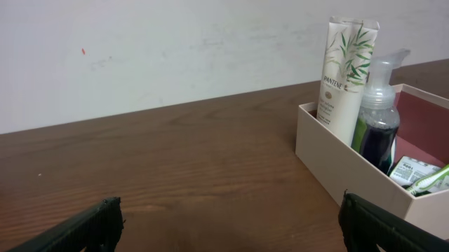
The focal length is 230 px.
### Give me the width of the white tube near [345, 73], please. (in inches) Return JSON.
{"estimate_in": 2.0}

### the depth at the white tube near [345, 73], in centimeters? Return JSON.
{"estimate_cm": 25.0}

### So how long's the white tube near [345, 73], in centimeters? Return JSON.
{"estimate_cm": 12.9}

